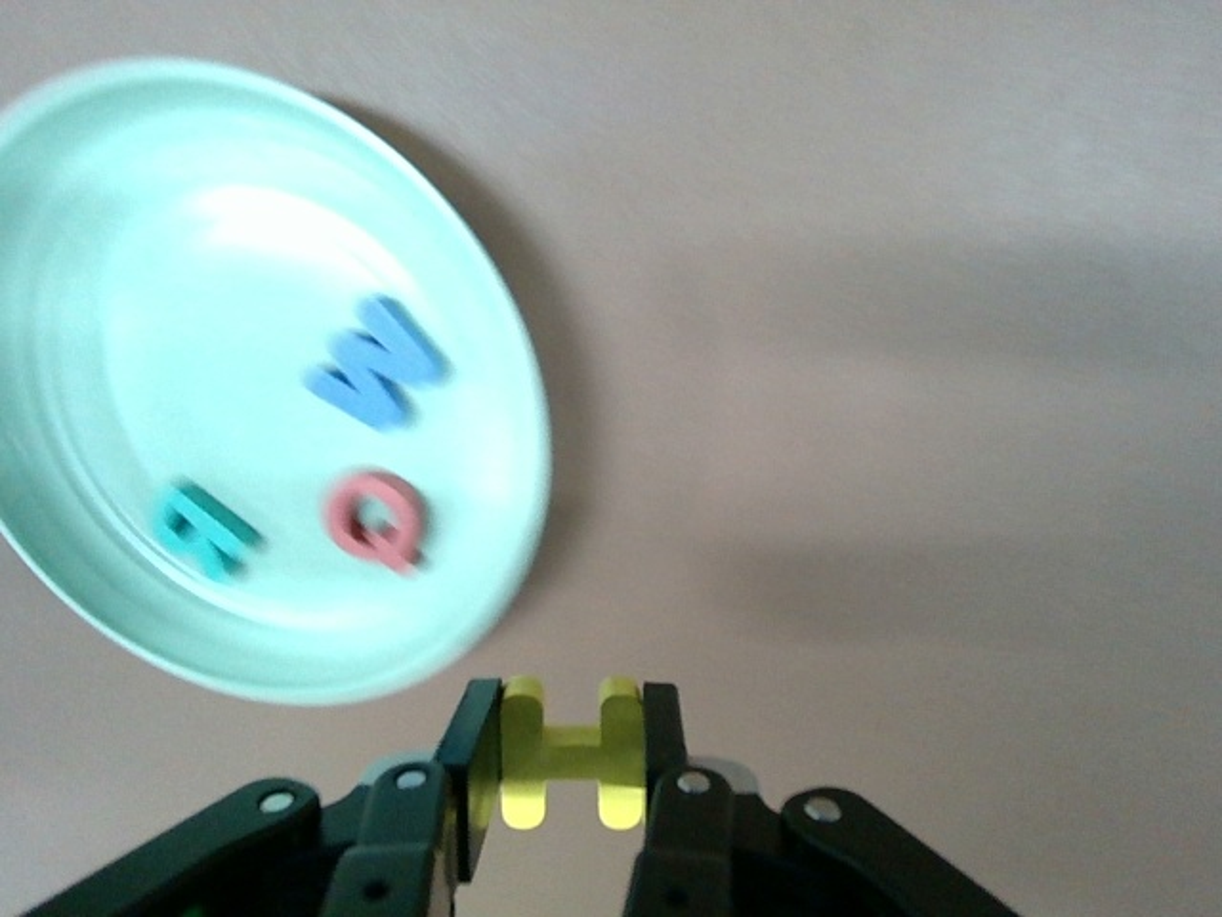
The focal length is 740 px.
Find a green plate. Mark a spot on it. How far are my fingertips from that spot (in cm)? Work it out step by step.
Where the fingertips would meet: pixel (570, 746), depth ≈ 16.4 cm
Green plate: pixel (201, 224), depth ≈ 22.8 cm
Ahead = object depth - fingertip depth = 22.8 - 16.4 = 6.4 cm
Right of the fingertips ≈ -11.9 cm
Down from the fingertips ≈ -13.7 cm
Distance = √(ahead² + right² + down²) = √(6.4² + (-11.9)² + (-13.7)²) = 19.2 cm
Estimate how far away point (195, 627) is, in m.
0.269
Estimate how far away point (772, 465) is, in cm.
23.8
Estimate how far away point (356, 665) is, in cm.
25.7
